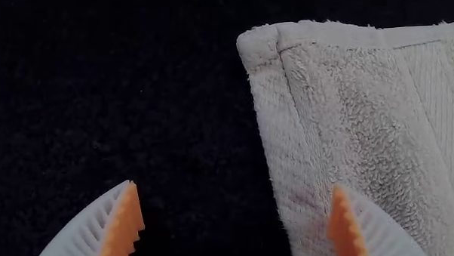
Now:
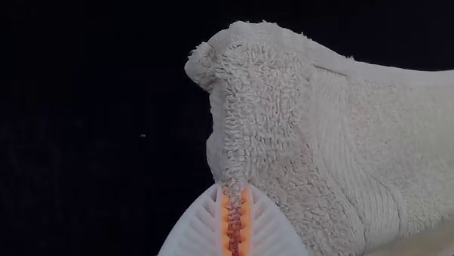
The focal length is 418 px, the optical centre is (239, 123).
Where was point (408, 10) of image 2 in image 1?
out of view
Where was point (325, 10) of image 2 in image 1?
out of view
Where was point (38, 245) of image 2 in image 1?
out of view
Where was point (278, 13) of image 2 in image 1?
out of view
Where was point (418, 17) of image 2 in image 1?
out of view
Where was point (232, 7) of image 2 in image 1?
out of view
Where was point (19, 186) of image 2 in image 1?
out of view
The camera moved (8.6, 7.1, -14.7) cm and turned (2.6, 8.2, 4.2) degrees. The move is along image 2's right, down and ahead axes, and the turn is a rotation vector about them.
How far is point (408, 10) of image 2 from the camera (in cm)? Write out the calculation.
Match in image 1: out of view, so can't triangulate
Depth ≈ 35.0 cm
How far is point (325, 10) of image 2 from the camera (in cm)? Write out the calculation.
Match in image 1: out of view, so can't triangulate
Depth ≈ 32.1 cm
